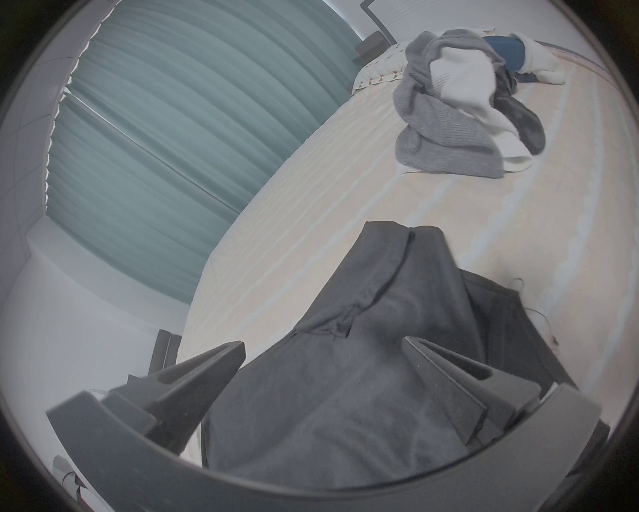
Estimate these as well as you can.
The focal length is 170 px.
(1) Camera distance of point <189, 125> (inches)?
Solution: 33.7 in
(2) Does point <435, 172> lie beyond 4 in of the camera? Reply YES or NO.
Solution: YES
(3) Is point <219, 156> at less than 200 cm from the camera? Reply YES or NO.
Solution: YES
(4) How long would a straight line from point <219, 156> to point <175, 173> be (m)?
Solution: 0.407 m
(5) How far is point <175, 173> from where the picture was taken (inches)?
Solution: 40.6 in
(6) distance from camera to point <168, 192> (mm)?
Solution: 1097 mm
